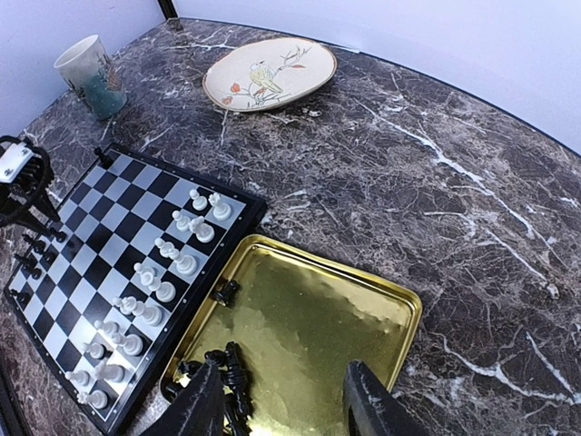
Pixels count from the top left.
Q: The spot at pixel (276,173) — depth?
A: 34.4 cm
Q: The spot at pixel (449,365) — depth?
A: 21.0 cm
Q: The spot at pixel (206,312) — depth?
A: 26.7 cm
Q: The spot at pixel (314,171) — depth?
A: 33.7 cm
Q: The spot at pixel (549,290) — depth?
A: 21.8 cm
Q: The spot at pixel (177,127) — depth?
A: 42.5 cm
